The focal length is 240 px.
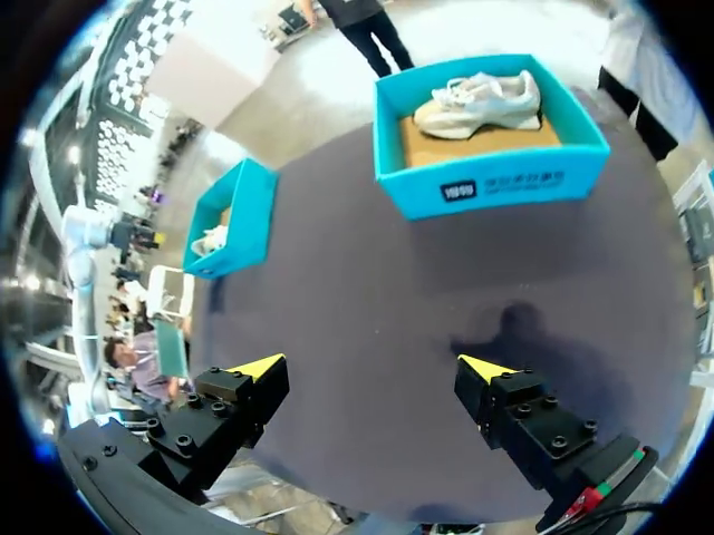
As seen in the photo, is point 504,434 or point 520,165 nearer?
point 504,434

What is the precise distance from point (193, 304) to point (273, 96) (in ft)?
13.12

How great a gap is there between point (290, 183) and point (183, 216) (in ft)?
15.70

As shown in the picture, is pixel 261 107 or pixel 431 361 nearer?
pixel 431 361

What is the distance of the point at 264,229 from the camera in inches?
24.18

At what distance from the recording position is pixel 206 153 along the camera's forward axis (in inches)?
154.95

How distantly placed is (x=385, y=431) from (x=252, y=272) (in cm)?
54.6

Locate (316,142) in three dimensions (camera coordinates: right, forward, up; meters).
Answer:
(-0.534, 1.932, 1.253)

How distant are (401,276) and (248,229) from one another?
1.396 ft

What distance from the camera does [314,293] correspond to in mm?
503

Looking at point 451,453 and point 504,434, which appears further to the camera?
point 451,453

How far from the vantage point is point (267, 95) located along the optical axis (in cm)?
316.7

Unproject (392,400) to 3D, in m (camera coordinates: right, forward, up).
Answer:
(0.035, 0.379, -0.229)

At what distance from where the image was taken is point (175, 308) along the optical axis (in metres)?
2.82

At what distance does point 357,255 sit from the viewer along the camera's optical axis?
0.47 metres

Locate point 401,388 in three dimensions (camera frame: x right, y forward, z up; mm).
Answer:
(50, 378, -202)

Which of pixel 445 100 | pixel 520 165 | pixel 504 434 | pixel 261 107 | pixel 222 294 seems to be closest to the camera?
pixel 504 434

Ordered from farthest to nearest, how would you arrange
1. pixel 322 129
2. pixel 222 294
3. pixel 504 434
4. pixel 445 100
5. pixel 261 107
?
pixel 261 107 > pixel 322 129 > pixel 222 294 > pixel 445 100 > pixel 504 434

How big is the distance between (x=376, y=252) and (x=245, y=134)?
398.6cm

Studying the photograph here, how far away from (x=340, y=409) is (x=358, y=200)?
0.45 meters

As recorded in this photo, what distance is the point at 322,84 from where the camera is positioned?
2282mm

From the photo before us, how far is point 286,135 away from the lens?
2265mm

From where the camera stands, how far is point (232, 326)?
0.63 metres
